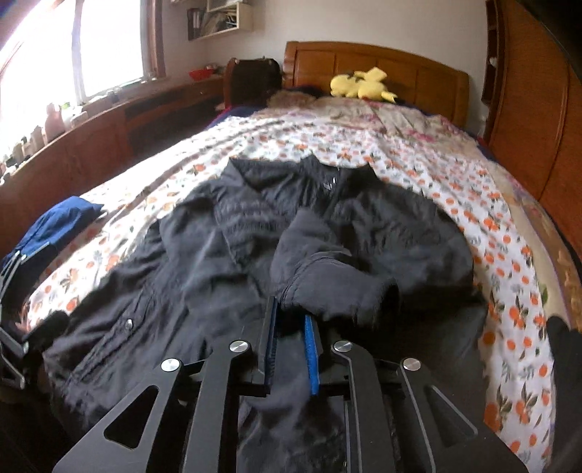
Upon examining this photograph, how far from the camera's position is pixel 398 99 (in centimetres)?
108.3

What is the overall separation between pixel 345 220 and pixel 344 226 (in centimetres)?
1.8

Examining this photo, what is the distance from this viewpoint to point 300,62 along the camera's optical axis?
132.9cm

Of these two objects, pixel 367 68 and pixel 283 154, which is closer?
pixel 283 154

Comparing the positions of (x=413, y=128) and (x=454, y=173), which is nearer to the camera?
(x=454, y=173)

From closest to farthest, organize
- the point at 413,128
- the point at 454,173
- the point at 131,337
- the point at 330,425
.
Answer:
the point at 330,425 → the point at 131,337 → the point at 454,173 → the point at 413,128

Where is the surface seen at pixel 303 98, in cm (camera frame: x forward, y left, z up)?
(127.4, -7.7, 101.6)

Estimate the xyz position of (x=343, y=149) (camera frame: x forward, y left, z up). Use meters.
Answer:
(0.636, -0.160, 0.307)

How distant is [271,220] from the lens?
1.109 feet

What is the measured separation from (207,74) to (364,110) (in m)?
1.430

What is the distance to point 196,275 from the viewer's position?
0.261 m

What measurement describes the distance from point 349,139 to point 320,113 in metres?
0.485

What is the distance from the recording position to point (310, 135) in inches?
28.43

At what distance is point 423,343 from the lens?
192 mm

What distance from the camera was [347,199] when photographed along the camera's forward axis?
0.407 meters

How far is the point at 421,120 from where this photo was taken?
3.380 ft

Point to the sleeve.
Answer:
[327, 280]

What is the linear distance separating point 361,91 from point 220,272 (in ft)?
4.974
